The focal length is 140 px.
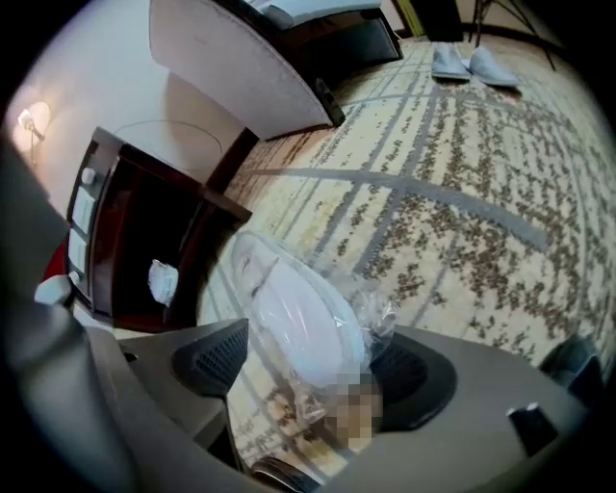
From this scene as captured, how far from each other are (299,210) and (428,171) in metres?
0.228

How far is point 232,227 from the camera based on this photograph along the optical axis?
17.90 inches

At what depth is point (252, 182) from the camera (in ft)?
1.642

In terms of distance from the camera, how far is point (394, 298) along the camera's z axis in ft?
0.470

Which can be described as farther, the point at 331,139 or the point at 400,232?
the point at 331,139

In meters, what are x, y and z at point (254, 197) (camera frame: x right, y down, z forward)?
(-0.174, -0.167, 0.437)

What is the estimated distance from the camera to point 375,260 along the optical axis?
17.0cm

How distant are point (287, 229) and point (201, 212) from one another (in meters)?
0.273

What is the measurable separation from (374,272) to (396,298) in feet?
0.128

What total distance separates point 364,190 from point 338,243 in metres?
0.095

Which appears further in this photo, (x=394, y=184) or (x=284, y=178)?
(x=284, y=178)

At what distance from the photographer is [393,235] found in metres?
0.166

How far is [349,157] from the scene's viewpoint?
25.3cm

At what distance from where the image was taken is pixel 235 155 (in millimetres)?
697

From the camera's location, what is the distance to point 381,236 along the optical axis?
0.174 metres

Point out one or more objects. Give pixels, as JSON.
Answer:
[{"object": "wrapped slipper", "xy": [299, 323]}]

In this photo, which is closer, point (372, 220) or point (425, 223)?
point (425, 223)

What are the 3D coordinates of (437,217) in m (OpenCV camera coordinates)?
(0.153, -0.039, 0.138)
